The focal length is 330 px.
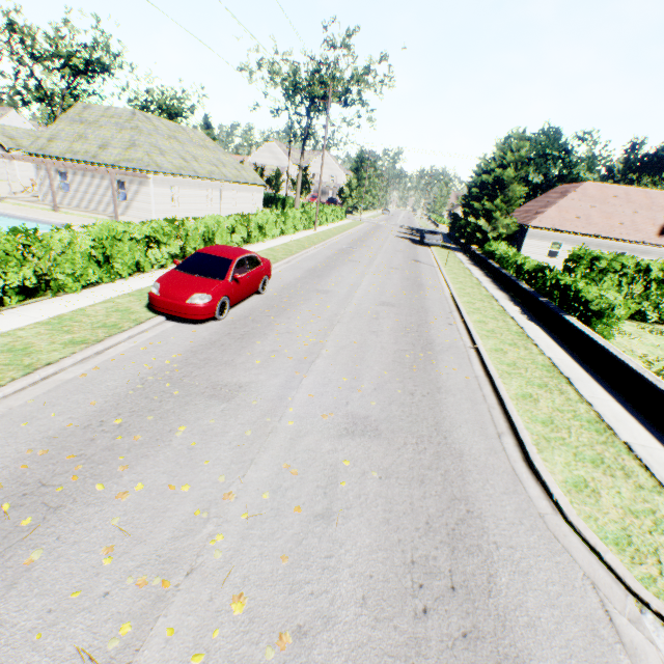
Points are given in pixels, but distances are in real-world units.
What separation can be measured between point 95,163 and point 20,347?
24.1 metres

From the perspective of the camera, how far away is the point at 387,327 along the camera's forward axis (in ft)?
35.9

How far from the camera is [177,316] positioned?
8.87 m

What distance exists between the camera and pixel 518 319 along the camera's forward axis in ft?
44.7

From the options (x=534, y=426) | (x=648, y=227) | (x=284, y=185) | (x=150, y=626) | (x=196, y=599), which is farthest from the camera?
(x=284, y=185)

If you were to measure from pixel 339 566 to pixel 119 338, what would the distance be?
22.5ft

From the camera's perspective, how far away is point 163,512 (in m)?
4.04

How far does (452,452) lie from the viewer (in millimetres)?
5746

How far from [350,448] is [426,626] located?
2478 mm

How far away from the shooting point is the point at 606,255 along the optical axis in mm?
14992

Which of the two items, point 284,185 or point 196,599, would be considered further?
point 284,185

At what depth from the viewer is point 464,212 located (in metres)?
45.0

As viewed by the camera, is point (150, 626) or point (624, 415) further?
point (624, 415)

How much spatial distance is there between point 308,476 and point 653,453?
21.8ft

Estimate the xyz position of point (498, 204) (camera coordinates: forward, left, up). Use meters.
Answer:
(29.67, -14.88, 11.36)

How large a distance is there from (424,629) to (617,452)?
5.34 meters

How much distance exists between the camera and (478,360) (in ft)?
31.2

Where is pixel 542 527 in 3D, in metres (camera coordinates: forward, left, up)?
(4.55, -2.88, -2.68)

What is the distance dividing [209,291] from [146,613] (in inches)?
282

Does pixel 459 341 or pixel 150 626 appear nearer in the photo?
pixel 150 626

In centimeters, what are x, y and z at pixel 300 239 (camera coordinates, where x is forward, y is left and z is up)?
(2609, 249, 730)

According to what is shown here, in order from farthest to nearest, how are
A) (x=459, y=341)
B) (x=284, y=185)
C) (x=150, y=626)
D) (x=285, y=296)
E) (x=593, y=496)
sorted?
(x=284, y=185) > (x=285, y=296) > (x=459, y=341) > (x=593, y=496) > (x=150, y=626)

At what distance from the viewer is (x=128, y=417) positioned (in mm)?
5465
